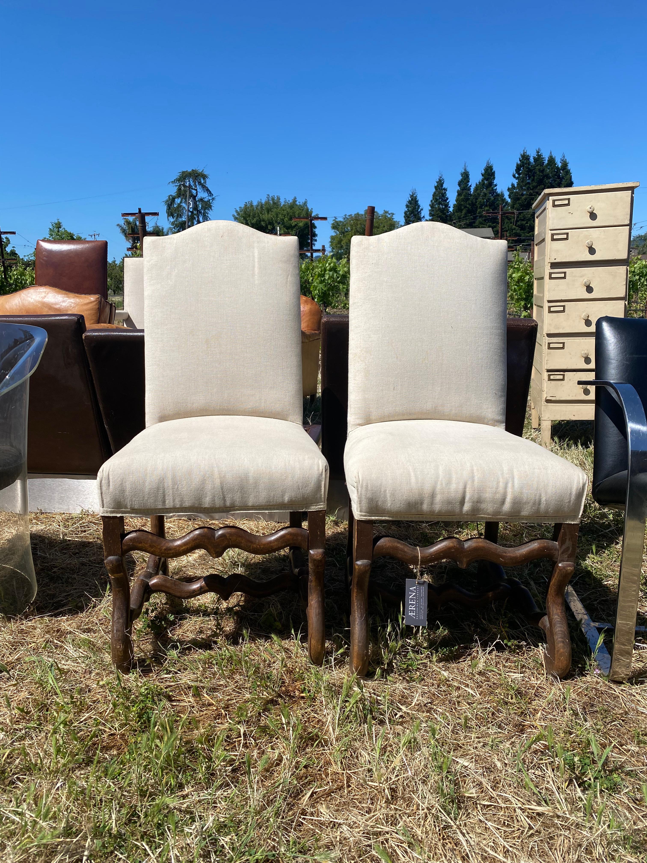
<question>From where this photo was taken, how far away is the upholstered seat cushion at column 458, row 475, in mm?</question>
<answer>1805 millimeters</answer>
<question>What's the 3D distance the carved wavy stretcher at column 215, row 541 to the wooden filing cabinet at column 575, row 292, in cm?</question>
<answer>245.4 centimeters</answer>
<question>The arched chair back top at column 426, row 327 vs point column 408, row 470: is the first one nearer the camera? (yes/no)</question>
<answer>No</answer>
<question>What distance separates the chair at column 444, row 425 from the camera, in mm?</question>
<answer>2097 millimeters</answer>
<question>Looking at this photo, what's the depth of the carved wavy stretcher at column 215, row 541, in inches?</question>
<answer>73.9 inches</answer>
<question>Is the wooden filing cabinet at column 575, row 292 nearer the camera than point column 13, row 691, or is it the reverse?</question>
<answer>Point column 13, row 691</answer>
